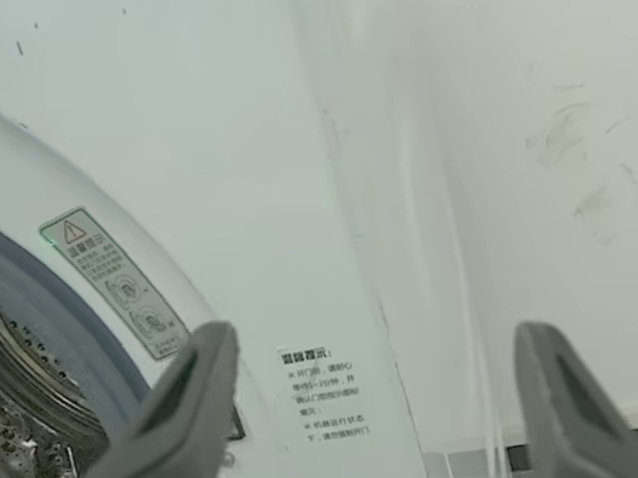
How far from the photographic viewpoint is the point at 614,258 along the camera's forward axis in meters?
0.867

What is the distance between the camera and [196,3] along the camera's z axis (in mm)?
270

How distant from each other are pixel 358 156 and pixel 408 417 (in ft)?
0.384

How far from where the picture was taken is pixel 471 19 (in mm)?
824

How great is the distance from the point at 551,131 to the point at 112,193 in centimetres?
66.3

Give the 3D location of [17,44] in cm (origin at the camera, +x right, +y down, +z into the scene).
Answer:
(-11.7, -7.5, 28.8)

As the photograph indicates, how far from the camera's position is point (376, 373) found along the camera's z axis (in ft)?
0.991

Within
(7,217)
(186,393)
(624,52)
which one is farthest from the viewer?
(624,52)

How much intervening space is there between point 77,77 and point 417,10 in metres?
0.613

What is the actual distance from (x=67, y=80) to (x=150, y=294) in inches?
3.95

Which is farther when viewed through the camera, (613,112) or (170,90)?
(613,112)

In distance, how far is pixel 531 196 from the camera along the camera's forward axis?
34.19 inches

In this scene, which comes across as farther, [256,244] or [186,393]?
[256,244]

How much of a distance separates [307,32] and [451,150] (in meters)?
0.621

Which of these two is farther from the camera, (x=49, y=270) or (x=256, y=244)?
(x=49, y=270)

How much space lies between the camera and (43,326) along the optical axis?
0.346 meters

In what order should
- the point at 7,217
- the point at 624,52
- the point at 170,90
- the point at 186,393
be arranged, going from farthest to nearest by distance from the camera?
1. the point at 624,52
2. the point at 7,217
3. the point at 170,90
4. the point at 186,393

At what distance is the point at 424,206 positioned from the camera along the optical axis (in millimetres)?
509

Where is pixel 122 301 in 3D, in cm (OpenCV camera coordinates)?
(-9.3, 3.0, 33.9)

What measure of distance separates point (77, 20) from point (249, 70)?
0.225 ft

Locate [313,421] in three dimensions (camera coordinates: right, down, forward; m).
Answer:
(-0.002, 0.083, 0.315)

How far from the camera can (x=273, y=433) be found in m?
0.341

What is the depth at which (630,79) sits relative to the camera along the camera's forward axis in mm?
805
